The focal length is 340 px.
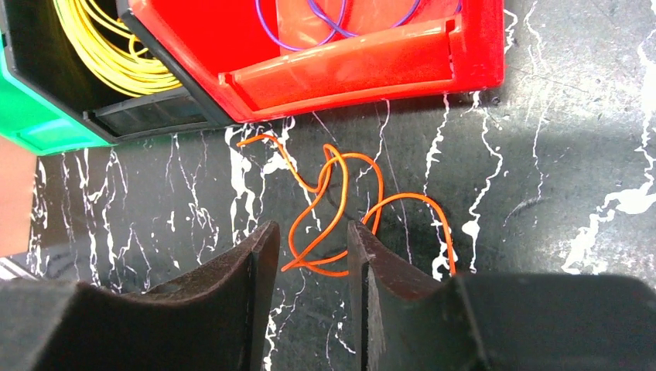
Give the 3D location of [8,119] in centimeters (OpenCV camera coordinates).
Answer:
(-25.7, -5.6, 26.7)

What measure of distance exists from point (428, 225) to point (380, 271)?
8.0 centimetres

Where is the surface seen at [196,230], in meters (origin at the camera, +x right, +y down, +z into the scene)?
(-0.096, 0.030, 0.244)

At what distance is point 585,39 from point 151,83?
0.21 m

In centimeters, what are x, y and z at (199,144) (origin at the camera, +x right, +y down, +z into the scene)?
(-8.9, -3.1, 23.1)

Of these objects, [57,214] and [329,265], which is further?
[57,214]

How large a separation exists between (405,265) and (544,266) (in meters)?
0.08

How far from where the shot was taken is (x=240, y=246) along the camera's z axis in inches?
4.26

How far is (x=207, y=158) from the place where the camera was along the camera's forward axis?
0.750 feet

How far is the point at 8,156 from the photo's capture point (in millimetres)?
346

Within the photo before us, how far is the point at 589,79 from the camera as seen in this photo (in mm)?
121

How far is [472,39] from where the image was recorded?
0.10 m

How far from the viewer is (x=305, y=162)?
18.9 cm

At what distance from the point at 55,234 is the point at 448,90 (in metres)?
0.44

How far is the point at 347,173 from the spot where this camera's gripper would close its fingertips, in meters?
0.04

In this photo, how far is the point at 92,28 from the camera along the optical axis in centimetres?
19.3

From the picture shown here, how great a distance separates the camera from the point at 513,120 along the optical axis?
135 mm

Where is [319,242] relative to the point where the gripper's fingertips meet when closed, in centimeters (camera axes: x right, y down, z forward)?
(0.3, 1.3, 4.2)

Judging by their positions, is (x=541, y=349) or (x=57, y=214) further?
(x=57, y=214)

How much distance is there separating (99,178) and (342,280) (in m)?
0.26

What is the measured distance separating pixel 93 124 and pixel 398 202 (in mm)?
193

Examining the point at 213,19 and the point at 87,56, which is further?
the point at 87,56

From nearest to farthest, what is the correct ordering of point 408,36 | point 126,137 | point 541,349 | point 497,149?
point 541,349
point 408,36
point 497,149
point 126,137

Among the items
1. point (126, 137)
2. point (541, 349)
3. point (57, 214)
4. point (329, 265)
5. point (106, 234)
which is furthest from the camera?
point (57, 214)

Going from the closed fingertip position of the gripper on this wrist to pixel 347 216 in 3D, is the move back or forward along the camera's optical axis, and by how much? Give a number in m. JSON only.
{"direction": "forward", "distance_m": 0.030}

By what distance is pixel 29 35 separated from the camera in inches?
7.26

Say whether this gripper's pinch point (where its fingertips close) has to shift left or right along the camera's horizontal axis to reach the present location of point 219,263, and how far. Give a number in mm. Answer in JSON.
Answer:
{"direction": "left", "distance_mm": 23}
